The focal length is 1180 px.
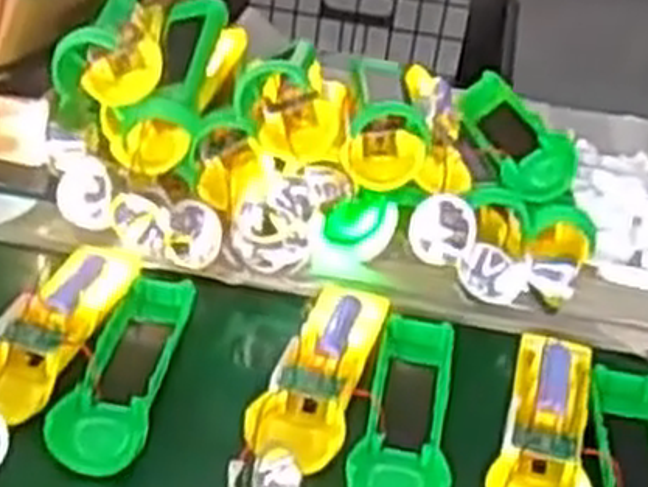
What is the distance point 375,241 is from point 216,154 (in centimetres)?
12.1

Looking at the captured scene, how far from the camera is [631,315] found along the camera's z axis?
75.8 centimetres

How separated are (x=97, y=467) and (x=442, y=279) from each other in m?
0.26

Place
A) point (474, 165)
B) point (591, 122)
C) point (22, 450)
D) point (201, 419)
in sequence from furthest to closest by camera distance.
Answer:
1. point (591, 122)
2. point (474, 165)
3. point (201, 419)
4. point (22, 450)

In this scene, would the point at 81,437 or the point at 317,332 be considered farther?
the point at 317,332

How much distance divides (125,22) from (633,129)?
446 millimetres

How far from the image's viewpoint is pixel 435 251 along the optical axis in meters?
0.76

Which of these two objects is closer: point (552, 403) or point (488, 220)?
point (552, 403)

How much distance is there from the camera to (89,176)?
767 millimetres

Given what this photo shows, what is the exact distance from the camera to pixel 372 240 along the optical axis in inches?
30.27

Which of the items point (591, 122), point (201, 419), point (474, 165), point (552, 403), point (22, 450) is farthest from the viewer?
point (591, 122)

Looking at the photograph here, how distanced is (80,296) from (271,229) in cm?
12.7

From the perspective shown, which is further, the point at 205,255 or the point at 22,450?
the point at 205,255

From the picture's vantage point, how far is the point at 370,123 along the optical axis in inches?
29.83

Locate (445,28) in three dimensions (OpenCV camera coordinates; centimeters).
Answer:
(14.9, -26.4, 147.9)

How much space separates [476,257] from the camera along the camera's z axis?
748mm

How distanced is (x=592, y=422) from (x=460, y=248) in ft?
0.49

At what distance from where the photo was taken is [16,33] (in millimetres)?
740

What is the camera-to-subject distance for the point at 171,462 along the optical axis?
0.73 m

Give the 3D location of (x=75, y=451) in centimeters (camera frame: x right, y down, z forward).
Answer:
(-12.8, 10.7, 59.8)

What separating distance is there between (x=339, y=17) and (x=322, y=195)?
2.602 ft

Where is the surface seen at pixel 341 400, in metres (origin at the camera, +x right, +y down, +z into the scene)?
(0.009, 0.085, 0.637)

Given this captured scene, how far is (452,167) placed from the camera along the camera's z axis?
0.79m
